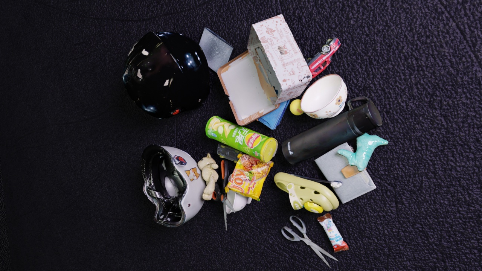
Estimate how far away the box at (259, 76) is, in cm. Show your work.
Edge pixels: (222, 88), (300, 49)
Real size across the line of sight ≈ 21.8 cm
Size in the image = √((300 − 222)² + (88 − 49)²) = 87 px
Focal length ≈ 350 px
Depth = focal length × real size / size in the image = 350 × 21.8 / 87 = 87.7 cm
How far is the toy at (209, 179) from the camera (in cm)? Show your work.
Edge pixels: (205, 156), (211, 198)
Real size across the line of sight ≈ 13.1 cm
Size in the image = √((211 − 205)² + (198 − 156)²) = 42 px
Depth = focal length × real size / size in the image = 350 × 13.1 / 42 = 109.2 cm
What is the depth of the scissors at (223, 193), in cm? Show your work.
Edge pixels: (223, 159), (227, 230)
Real size across the line of sight ≈ 21.4 cm
Size in the image = √((227 − 223)² + (230 − 159)²) = 71 px
Depth = focal length × real size / size in the image = 350 × 21.4 / 71 = 105.5 cm
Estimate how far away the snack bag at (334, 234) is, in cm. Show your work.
Edge pixels: (323, 215), (342, 251)
Real size across the line of sight ≈ 10.6 cm
Size in the image = √((342 − 323)² + (251 − 215)²) = 41 px
Depth = focal length × real size / size in the image = 350 × 10.6 / 41 = 90.5 cm
